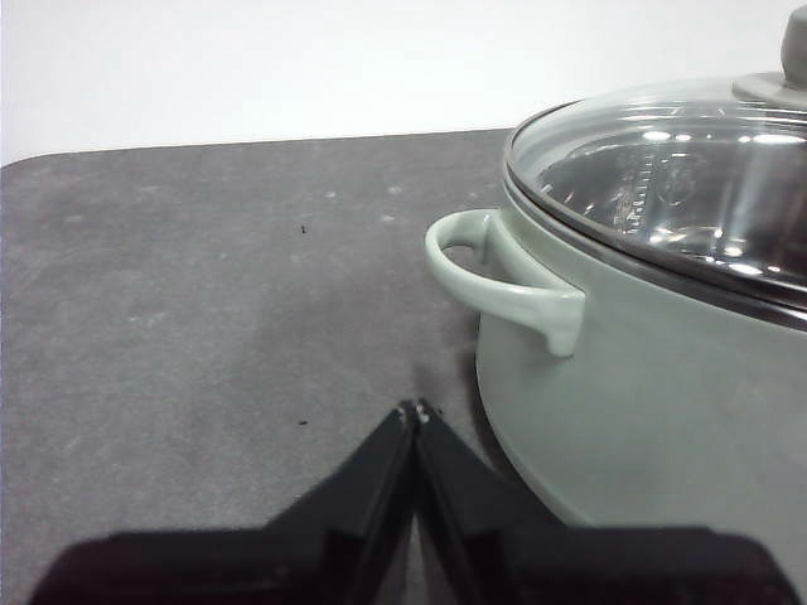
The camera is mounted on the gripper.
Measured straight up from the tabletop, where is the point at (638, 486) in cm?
It's 7 cm up.

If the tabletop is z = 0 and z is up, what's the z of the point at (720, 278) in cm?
Its height is 14 cm.

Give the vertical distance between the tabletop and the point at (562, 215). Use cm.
It's 14 cm up.

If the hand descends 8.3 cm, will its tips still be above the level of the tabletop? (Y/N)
Y.

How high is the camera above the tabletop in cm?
It's 22 cm up.

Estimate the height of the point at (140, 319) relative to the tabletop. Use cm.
Its height is 0 cm.

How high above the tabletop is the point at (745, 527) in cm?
Its height is 7 cm.

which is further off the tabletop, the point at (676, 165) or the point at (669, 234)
It's the point at (676, 165).

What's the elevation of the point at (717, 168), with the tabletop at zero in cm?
It's 11 cm up.

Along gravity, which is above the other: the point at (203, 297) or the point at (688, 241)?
The point at (688, 241) is higher.

